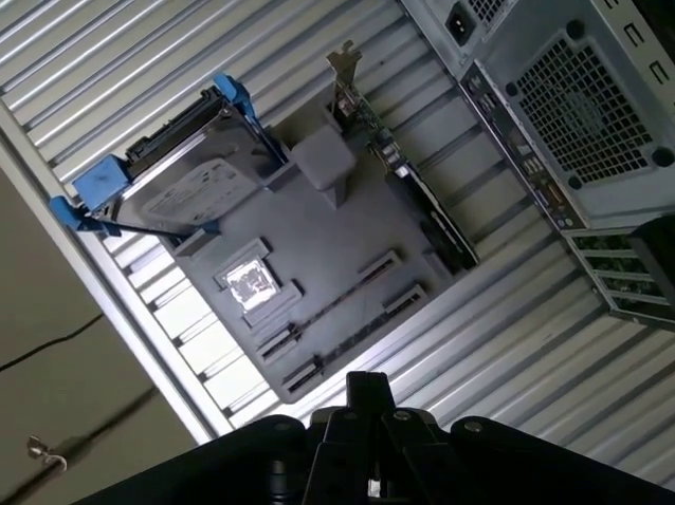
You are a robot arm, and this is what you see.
How much distance lies between the ram near (336, 303) and the spot at (425, 357), point to point?
approx 9.5 cm

How far apart, point to point, are the grey holder near (348, 226) and the spot at (296, 138)?
Around 9.0 cm, point to point.

How far into the scene is the bench near (507, 348), counting from the camera?
Close to 37.4 cm.

For this image, determine the depth of the spot at (296, 138).
Looks like 36.8 cm.

